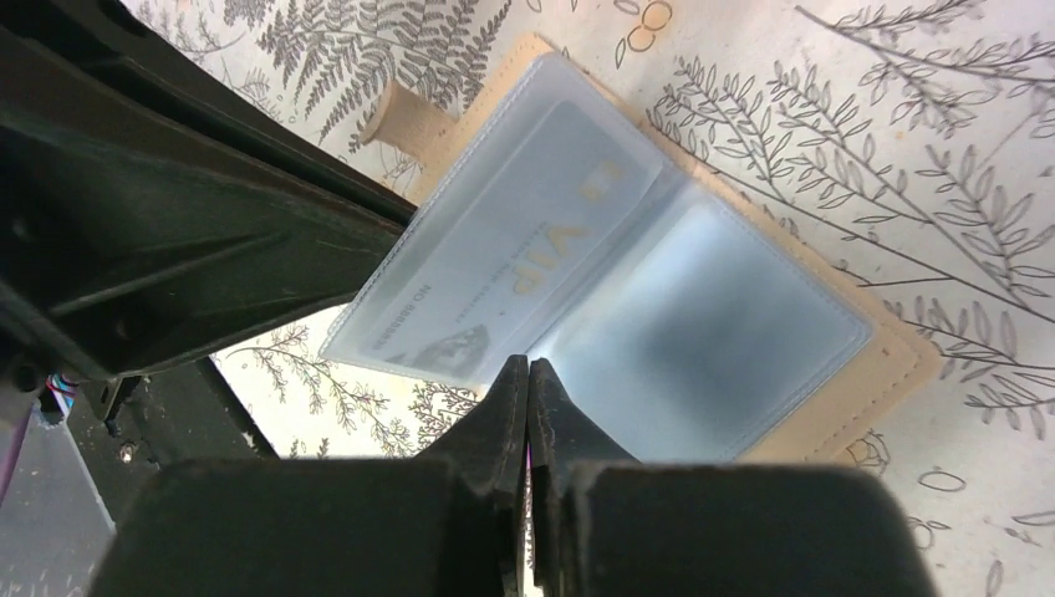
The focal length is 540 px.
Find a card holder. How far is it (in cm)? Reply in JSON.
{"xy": [580, 255], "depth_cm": 15.7}
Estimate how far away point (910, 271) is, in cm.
13.0
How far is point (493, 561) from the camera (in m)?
0.053
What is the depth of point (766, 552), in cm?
3.0
